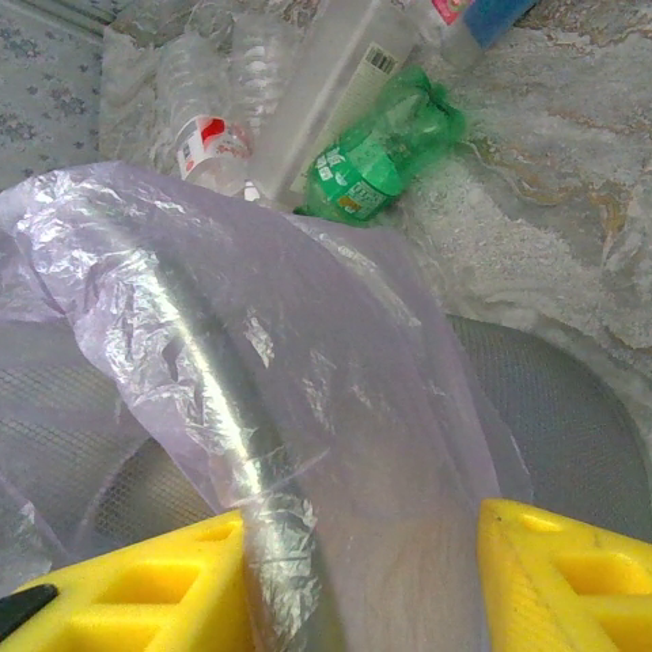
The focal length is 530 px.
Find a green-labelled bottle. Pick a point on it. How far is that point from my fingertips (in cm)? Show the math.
Where the fingertips would meet: pixel (379, 527), depth ≈ 9.3 cm
Green-labelled bottle: pixel (409, 128), depth ≈ 34.9 cm
Forward = object depth - fingertip depth = 34.9 - 9.3 = 25.6 cm
Right of the fingertips ≈ 2.2 cm
Down from the fingertips ≈ -16.6 cm
Total distance = sqrt(forward^2 + right^2 + down^2) = sqrt(25.6^2 + 2.2^2 + (-16.6)^2) = 30.6 cm
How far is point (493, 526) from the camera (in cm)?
8.2
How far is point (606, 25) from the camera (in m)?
0.316
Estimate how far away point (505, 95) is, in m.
0.357
